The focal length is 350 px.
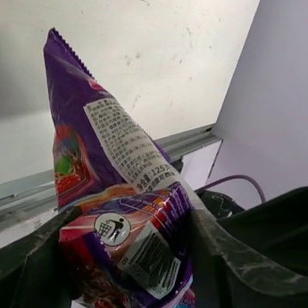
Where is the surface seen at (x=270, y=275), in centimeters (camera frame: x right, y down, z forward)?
(2.6, 2.7, 7.5)

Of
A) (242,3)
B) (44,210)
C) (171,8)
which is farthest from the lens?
(242,3)

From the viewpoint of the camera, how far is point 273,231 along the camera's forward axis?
0.596 ft

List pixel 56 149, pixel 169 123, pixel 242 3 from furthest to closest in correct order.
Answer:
1. pixel 242 3
2. pixel 169 123
3. pixel 56 149

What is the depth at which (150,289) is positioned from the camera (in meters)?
0.12

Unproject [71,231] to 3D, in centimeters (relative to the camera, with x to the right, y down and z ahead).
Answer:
(-2.6, 2.5, 11.0)

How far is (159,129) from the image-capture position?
0.47 meters

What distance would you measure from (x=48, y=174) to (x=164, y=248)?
21.7 centimetres

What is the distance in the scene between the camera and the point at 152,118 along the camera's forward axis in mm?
443

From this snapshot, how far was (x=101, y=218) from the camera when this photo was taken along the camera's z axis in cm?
11.3

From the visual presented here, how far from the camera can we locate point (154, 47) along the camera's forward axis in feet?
1.23

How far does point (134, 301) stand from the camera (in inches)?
4.44

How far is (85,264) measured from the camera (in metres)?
0.11

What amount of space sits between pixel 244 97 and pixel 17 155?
528mm

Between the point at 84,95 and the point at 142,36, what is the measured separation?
20.5 centimetres

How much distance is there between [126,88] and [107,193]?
0.23 meters

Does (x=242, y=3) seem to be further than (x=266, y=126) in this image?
No

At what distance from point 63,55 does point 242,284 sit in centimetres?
15.1

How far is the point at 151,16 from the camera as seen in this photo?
34.9 cm

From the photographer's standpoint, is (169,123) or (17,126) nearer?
(17,126)

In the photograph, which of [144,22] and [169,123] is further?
[169,123]

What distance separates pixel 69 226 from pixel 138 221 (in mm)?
23

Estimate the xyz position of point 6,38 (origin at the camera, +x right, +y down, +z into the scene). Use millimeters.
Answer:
(-93, -72, 222)
